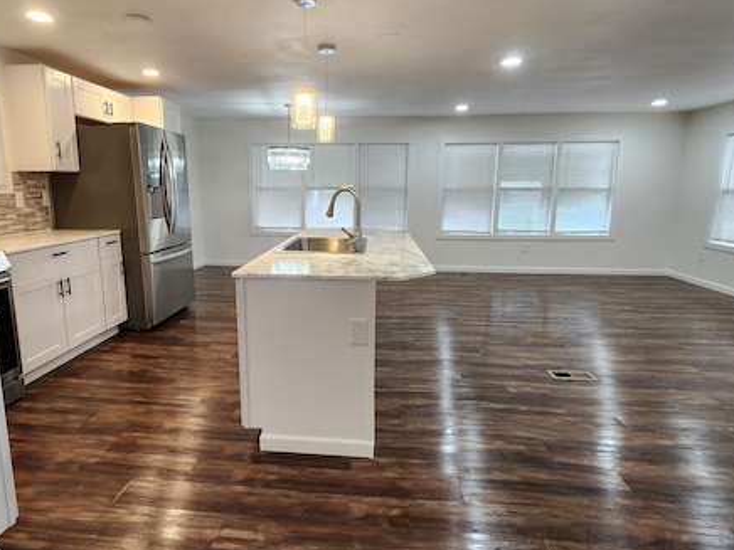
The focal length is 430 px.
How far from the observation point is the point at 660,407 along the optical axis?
9.46 feet

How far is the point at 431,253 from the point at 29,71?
5.56 m

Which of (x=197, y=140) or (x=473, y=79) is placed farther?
(x=197, y=140)

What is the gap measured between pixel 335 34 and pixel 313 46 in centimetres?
30

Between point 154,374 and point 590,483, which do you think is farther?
point 154,374

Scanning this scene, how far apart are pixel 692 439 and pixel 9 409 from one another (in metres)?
3.96

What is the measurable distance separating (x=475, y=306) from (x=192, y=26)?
12.8 ft

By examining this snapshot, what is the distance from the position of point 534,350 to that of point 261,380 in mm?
2506

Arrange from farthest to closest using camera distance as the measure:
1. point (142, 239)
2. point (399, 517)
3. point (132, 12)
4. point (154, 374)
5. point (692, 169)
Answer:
1. point (692, 169)
2. point (142, 239)
3. point (154, 374)
4. point (132, 12)
5. point (399, 517)

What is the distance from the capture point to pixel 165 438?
90.1 inches

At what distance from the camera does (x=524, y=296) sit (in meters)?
5.58

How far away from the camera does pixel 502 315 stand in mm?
4773

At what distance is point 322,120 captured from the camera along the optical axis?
3.70 meters

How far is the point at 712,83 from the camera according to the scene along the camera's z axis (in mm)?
4752

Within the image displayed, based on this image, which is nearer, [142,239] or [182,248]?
[142,239]

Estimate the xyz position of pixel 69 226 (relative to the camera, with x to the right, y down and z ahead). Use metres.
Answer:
(-2.72, -0.45, 3.65)

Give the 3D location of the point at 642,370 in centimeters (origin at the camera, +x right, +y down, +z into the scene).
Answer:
(204, 71, 345)

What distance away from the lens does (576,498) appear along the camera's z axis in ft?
6.63

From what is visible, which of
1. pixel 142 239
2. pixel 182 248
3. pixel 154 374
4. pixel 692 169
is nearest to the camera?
pixel 154 374

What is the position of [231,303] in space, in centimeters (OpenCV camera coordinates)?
(-161, 33, 489)

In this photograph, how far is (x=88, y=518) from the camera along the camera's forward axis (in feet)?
5.61

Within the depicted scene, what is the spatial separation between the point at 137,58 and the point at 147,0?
4.05 feet

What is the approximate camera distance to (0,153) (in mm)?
3089
